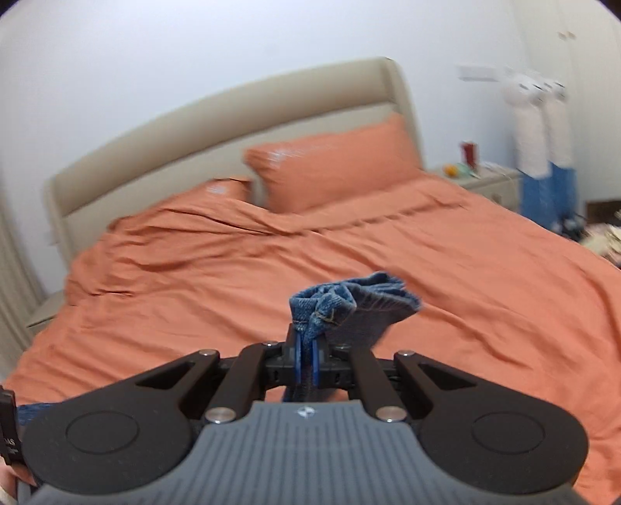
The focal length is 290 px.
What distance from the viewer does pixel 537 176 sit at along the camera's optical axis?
1082 mm

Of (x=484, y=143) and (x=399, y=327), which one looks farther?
(x=484, y=143)

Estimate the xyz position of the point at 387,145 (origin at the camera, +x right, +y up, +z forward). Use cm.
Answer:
(31.3, 45.3, 104.2)

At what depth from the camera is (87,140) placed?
42.28 inches

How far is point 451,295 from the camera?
1.440 ft

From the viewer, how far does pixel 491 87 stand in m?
1.259

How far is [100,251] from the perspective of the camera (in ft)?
3.142

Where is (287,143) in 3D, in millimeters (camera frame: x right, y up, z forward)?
(-82, 466, 1082)

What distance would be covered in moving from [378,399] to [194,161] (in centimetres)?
130.8

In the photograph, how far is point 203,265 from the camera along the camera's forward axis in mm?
845

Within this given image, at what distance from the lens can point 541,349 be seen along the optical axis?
0.292m

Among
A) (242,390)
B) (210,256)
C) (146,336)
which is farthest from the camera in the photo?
(210,256)

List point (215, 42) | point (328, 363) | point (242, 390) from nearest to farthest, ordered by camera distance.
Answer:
point (242, 390)
point (328, 363)
point (215, 42)

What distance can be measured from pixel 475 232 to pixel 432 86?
107.4cm

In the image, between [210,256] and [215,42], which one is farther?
[215,42]

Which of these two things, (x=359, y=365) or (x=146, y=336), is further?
(x=146, y=336)

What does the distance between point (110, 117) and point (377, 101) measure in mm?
1319

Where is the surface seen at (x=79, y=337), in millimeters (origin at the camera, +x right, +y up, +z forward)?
(-676, -226, 635)

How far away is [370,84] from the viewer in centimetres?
114.6

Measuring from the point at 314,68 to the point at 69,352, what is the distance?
140.5 centimetres

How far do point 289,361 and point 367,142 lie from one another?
109.9 centimetres

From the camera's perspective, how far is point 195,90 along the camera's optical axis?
109.7 centimetres

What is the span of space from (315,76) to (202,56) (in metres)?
0.547
